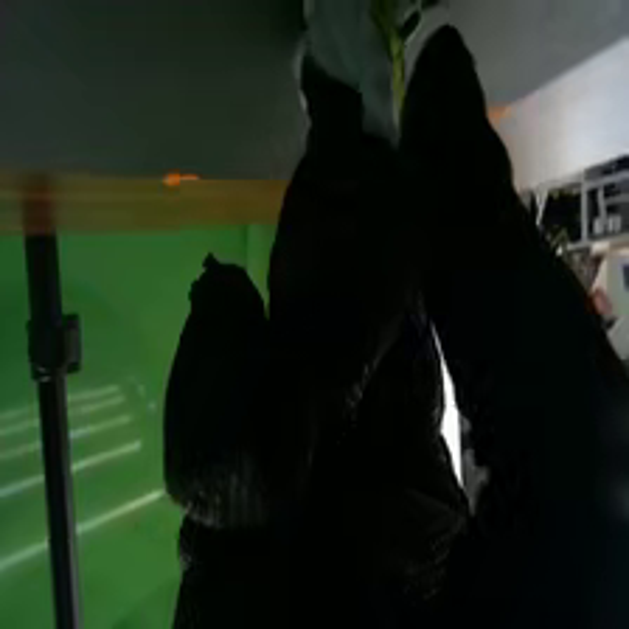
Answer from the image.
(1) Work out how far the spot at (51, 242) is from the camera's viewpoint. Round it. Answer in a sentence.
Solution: The range from the camera to the spot at (51, 242) is 11 inches.
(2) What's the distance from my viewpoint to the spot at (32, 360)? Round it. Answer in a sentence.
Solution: The spot at (32, 360) sits 11 inches from the camera.
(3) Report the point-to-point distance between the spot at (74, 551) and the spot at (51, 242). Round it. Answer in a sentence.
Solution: The direct distance between the spot at (74, 551) and the spot at (51, 242) works out to 6 inches.
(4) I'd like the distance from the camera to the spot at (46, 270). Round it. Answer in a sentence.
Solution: The spot at (46, 270) appears at a camera distance of 11 inches.
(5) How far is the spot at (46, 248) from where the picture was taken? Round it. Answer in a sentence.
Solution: Relative to the camera, the spot at (46, 248) sits at a depth of 11 inches.
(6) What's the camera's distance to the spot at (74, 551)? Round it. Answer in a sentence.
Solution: The depth of the spot at (74, 551) is 12 inches.
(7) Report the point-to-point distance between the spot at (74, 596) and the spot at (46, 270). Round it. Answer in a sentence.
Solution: The vector from the spot at (74, 596) to the spot at (46, 270) has a length of 7 inches.
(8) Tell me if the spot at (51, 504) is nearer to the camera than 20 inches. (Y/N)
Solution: Y.
